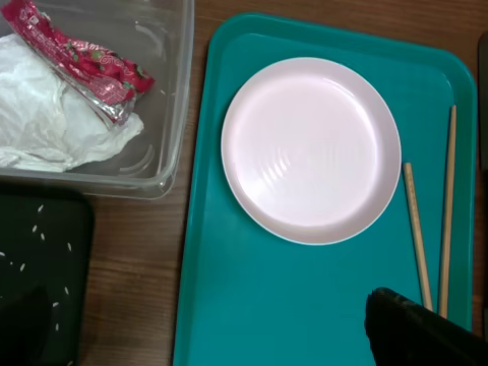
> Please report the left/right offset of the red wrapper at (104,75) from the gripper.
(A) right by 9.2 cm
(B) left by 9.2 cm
B
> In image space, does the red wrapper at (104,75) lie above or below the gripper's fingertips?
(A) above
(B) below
A
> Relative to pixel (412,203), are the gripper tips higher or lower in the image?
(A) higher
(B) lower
B
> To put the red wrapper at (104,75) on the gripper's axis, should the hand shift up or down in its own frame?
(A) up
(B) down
A
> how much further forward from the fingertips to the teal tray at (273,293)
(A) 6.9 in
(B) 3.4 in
A
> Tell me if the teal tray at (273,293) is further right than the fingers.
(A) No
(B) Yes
B
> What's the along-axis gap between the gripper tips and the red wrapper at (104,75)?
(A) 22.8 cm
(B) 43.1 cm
A
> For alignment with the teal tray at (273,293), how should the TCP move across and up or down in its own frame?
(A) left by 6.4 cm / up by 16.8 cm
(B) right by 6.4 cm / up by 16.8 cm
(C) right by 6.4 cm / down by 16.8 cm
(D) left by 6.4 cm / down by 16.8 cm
C
